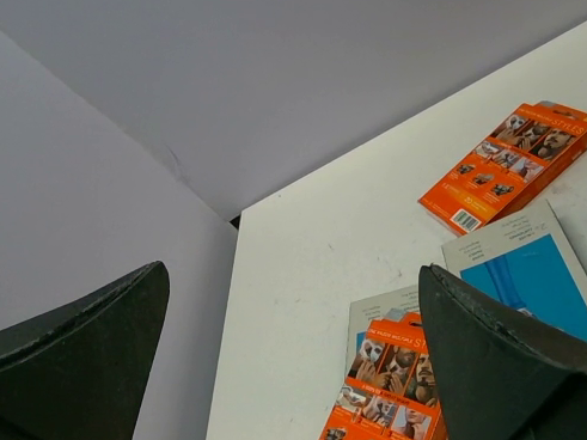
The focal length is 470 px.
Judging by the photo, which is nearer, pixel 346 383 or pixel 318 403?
pixel 346 383

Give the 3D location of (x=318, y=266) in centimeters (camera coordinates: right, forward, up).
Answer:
(3.5, 64.6, -6.3)

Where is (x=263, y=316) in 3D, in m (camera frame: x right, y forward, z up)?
(-0.041, 0.654, -0.133)

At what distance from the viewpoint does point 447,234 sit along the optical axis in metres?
0.537

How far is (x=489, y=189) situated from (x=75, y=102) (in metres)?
0.591

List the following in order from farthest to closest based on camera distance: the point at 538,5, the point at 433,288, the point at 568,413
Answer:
the point at 538,5
the point at 433,288
the point at 568,413

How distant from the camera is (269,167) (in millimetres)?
808

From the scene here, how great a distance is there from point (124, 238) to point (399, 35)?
1.568ft

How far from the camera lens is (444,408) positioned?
0.120m

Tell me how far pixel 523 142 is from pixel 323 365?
13.22 inches

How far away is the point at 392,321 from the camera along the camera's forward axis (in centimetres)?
45.2

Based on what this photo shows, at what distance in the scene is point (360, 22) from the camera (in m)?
0.627

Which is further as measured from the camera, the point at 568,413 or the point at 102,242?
the point at 102,242

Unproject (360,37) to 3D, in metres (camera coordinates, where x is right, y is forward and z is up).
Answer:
(0.093, 0.642, 0.251)

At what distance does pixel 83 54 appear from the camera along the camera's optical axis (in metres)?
0.673

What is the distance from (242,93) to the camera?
71.1 centimetres

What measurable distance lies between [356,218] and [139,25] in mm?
397

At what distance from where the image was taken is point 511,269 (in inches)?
16.60

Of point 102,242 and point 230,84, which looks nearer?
point 102,242

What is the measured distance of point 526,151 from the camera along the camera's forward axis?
1.644 feet

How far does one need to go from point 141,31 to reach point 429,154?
0.430m

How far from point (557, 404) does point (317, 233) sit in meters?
0.629

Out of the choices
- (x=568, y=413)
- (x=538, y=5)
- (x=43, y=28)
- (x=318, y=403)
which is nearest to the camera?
(x=568, y=413)
